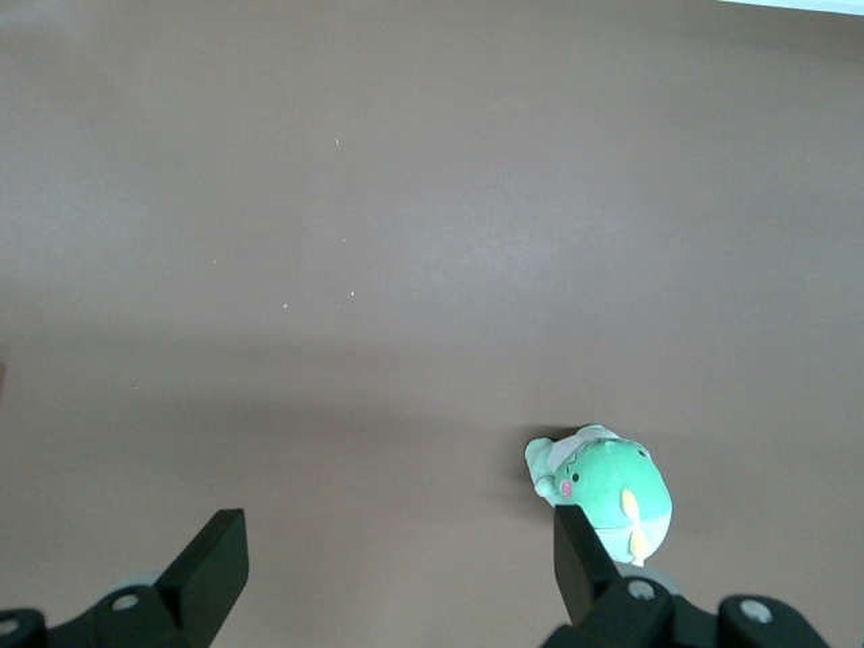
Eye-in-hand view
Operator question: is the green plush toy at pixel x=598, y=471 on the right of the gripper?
Yes
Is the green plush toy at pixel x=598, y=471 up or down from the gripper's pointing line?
Down
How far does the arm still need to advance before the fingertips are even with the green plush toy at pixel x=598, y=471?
Around 301 millimeters
